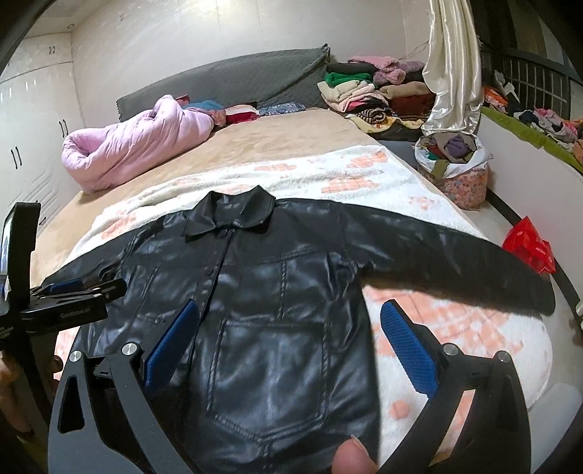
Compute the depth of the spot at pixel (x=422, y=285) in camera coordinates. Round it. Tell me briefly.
Roughly 11 in.
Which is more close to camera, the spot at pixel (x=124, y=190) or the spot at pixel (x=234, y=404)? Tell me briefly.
Closer: the spot at pixel (x=234, y=404)
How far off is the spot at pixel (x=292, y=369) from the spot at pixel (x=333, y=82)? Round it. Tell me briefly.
Close to 71 in.
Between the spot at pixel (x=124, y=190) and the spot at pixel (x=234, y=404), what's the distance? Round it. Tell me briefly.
40 in or so.
